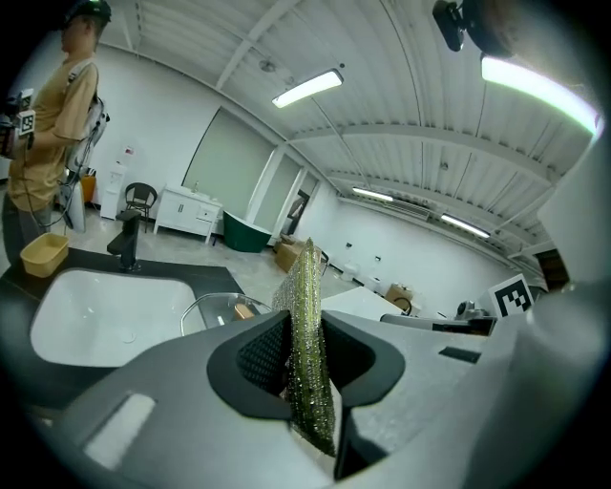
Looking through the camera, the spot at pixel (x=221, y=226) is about 298 cm away.
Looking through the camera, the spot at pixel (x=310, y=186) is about 468 cm away.
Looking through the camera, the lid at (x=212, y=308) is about 37 cm away.
